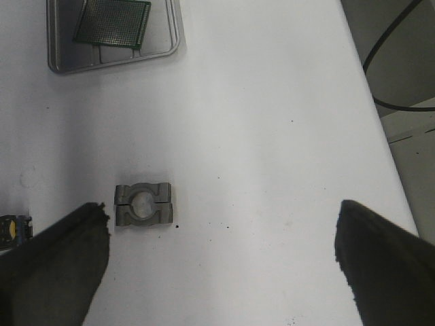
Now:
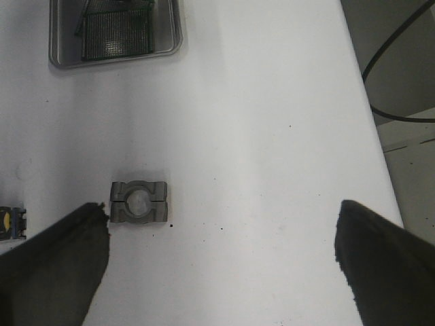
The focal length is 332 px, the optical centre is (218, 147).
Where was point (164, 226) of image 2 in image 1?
[170, 227]
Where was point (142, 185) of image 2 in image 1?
[146, 187]
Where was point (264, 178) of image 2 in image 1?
[268, 175]
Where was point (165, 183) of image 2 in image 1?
[169, 184]
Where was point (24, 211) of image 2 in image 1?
[30, 219]
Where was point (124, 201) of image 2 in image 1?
[129, 204]
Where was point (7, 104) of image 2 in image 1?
[8, 113]
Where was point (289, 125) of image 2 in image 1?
[291, 121]
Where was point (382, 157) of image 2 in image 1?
[387, 148]
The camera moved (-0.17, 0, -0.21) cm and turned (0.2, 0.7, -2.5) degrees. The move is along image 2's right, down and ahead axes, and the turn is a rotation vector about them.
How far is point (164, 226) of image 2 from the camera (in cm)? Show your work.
Same point in image 1: (170, 227)
Lens distortion: small
Without the rotation = (170, 227) rotated by (-0.2, -0.7, 2.5) degrees = (162, 226)
Shift in x = 162 - 164 = -2 px, too small to triangulate
Depth by eye ~ 31.6 cm
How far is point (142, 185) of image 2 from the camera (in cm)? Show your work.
Same point in image 1: (146, 187)
Lens distortion: small
Without the rotation = (146, 187) rotated by (-0.2, -0.7, 2.5) degrees = (140, 185)
Shift in x = 140 - 142 = -2 px, too small to triangulate
Depth by eye ~ 31.7 cm
